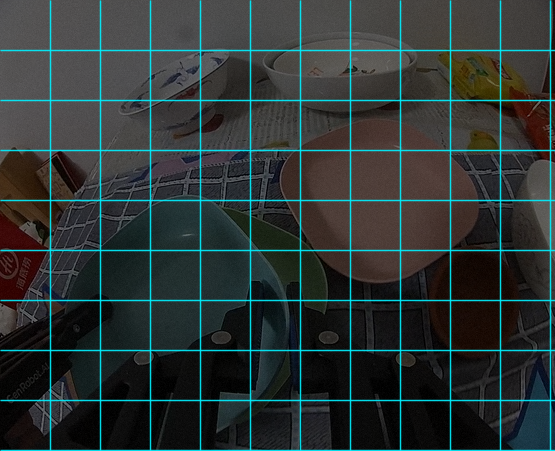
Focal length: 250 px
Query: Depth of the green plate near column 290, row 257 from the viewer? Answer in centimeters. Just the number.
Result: 16.0
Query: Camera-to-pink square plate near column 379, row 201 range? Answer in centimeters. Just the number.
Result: 19.2
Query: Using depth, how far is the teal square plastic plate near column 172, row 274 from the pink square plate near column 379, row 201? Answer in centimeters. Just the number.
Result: 16.7
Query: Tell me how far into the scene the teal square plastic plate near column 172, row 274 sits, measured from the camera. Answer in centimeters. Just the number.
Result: 15.8
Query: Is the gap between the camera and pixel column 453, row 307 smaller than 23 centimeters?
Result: yes
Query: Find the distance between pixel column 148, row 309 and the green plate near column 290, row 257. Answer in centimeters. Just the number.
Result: 10.3
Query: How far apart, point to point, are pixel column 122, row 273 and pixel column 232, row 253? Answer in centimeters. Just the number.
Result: 9.2
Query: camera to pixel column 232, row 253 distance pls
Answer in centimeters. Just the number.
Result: 15.0
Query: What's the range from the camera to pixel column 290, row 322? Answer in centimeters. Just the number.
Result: 8.9
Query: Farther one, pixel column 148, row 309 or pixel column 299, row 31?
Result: pixel column 299, row 31
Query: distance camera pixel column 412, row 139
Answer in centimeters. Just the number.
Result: 19.5
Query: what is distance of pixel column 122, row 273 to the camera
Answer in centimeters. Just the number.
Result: 16.0
